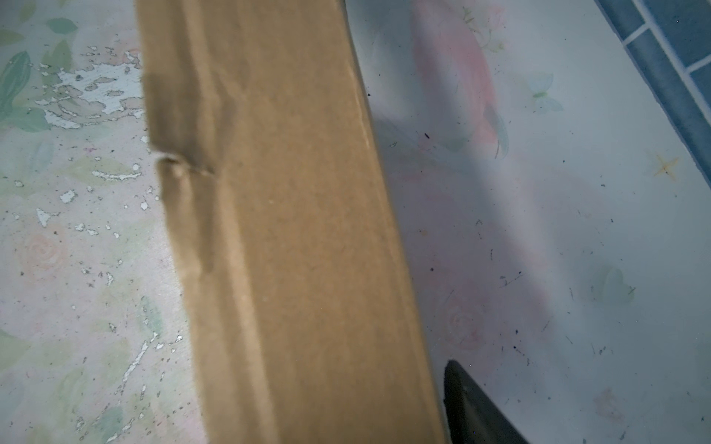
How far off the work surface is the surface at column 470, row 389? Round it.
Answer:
About 15 centimetres
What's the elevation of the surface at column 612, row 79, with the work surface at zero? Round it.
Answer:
About 0 centimetres
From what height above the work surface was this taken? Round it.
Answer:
About 23 centimetres
